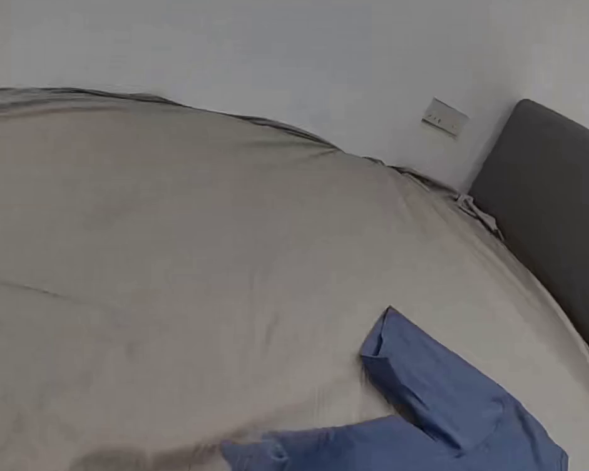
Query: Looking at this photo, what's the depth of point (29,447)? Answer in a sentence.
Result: The camera depth at point (29,447) is 7.0 inches.
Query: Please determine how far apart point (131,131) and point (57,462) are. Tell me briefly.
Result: Straight-line distance, point (131,131) to point (57,462): 28.9 inches.
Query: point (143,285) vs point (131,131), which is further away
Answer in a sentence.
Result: Of point (143,285) and point (131,131), the camera is farther from point (131,131).
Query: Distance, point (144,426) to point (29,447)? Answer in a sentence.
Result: Going straight from point (144,426) to point (29,447) covers 3.8 inches.
